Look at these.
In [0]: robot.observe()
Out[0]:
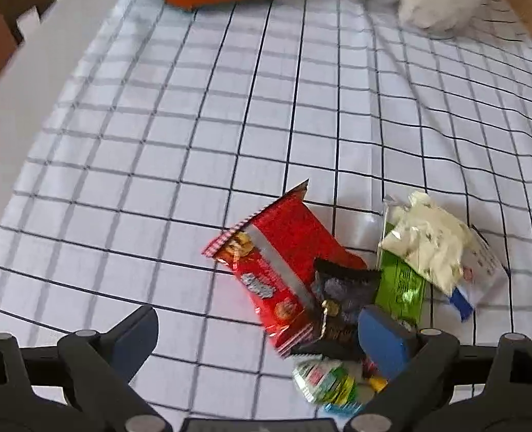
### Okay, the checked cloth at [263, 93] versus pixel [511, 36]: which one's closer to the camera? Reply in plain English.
Looks like the checked cloth at [263, 93].

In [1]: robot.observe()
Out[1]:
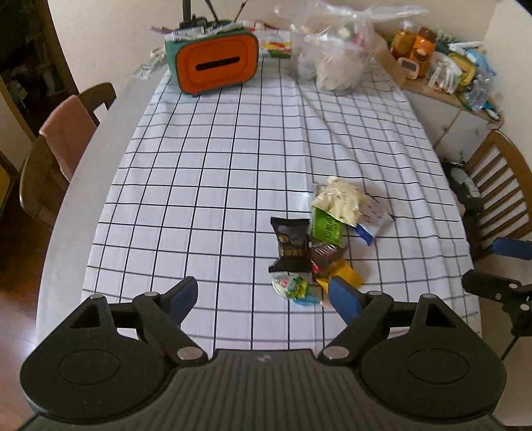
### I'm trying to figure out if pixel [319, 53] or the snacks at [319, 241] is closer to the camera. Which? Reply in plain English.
Should be the snacks at [319, 241].

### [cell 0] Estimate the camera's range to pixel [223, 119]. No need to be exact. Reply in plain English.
38 centimeters.

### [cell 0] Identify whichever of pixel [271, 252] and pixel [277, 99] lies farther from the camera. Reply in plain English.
It's pixel [277, 99].

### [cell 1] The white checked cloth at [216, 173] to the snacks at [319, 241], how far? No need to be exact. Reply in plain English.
Approximately 21 centimeters.

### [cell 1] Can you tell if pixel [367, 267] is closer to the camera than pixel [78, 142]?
yes

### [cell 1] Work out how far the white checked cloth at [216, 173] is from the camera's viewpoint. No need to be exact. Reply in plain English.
Approximately 41 centimeters.

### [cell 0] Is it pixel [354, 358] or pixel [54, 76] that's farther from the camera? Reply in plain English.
That's pixel [54, 76].

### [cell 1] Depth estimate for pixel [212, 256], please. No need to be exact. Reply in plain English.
That's 34 centimeters.

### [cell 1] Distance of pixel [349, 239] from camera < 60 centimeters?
yes

